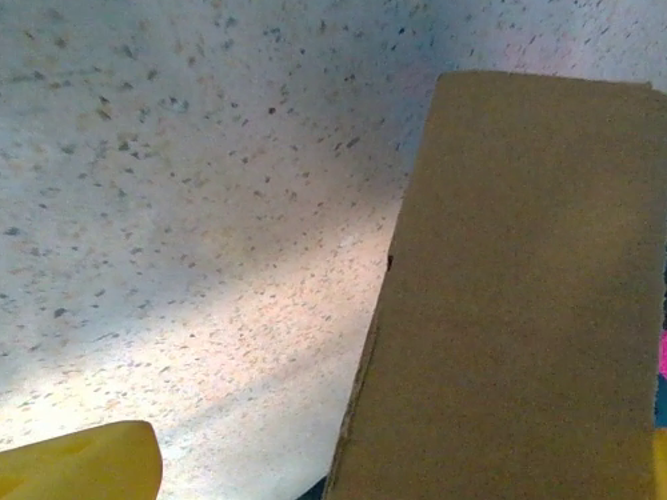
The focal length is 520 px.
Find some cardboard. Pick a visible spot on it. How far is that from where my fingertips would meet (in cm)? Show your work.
Where the fingertips would meet: pixel (399, 452), depth: about 9.3 cm
Cardboard: pixel (494, 452), depth: about 9.1 cm
Forward = object depth - fingertip depth = 9.1 - 9.3 = -0.2 cm
Right of the fingertips: about 1.7 cm
Down from the fingertips: about -0.1 cm
Total distance = sqrt(forward^2 + right^2 + down^2) = sqrt((-0.2)^2 + 1.7^2 + (-0.1)^2) = 1.7 cm
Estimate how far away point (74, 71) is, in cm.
10.1
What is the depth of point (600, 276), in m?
0.099
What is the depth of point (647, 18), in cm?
25.8
